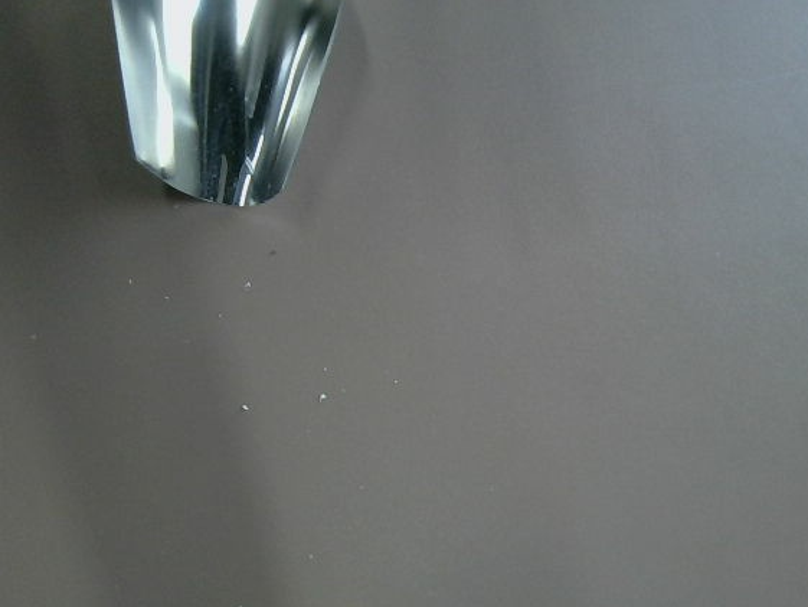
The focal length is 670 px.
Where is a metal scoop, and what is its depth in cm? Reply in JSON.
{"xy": [223, 100], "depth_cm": 30.1}
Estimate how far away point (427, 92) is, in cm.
32.7
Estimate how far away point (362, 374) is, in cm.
34.4
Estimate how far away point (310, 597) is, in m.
0.36
